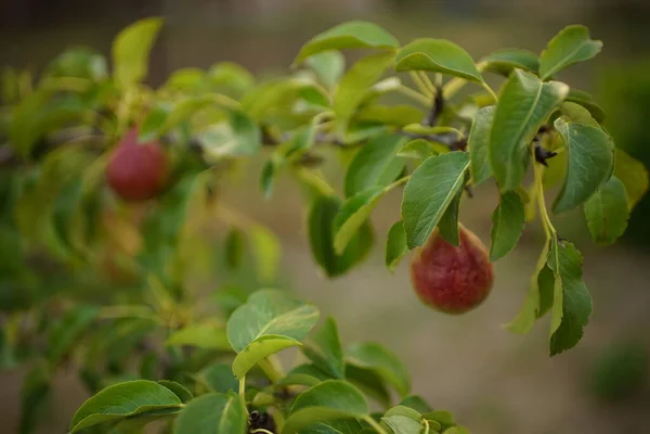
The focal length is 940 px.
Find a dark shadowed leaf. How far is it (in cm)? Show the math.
Location: (568, 297)
Edges: (567, 241), (568, 348)
Apparent span = √((568 − 567)² + (348 − 241)²) = 107 px
Physical span ≈ 6.6 cm
Distance from the camera = focal length × physical span / apparent span = 940 × 6.6 / 107 = 58.0 cm
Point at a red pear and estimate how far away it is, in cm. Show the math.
Location: (452, 272)
Edges: (411, 276), (492, 269)
Apparent span = √((492 − 411)² + (276 − 269)²) = 81 px
Physical span ≈ 5.7 cm
Distance from the camera = focal length × physical span / apparent span = 940 × 5.7 / 81 = 66.1 cm
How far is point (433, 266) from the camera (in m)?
0.66
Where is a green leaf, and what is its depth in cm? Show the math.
Location: (520, 124)
Edges: (499, 187), (536, 77)
Apparent span = √((536 − 499)² + (187 − 77)²) = 116 px
Physical span ≈ 6.6 cm
Distance from the camera = focal length × physical span / apparent span = 940 × 6.6 / 116 = 53.5 cm
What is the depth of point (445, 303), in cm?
65.5
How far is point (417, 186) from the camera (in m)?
0.58
